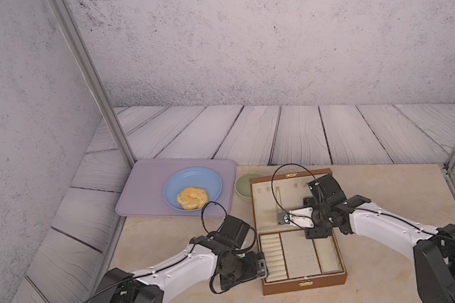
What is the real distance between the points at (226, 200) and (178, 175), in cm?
20.3
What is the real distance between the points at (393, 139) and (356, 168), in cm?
16.3
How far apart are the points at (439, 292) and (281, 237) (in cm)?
51.0
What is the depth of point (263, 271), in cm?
82.1
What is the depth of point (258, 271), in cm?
81.2
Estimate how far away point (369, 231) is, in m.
0.662
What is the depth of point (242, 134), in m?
1.159
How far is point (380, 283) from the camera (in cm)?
93.8
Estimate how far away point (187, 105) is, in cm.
108.2
